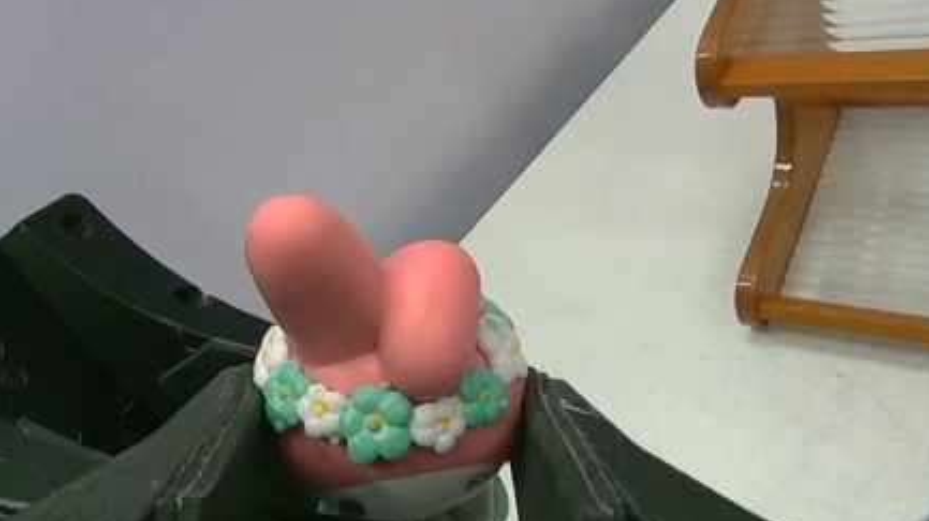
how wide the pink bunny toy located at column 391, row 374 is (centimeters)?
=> 4.2 cm or so.
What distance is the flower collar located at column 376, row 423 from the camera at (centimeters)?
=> Looks like 12.0 cm.
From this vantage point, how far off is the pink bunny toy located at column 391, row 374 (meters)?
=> Approximately 0.120 m.
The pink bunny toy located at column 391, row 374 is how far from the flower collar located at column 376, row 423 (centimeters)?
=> It's about 0.7 cm.
